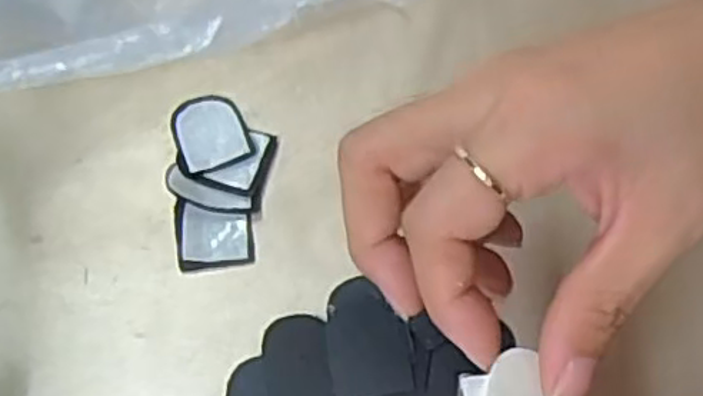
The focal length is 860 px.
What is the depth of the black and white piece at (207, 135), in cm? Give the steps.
Opposite edges: (176, 151), (249, 128)
Real size ≈ 2.9 cm
Size in pixels = √((249 − 176)² + (151 − 128)²) = 77 px
Depth = focal length × real size / size in pixels = 860 × 2.9 / 77 = 32.4 cm
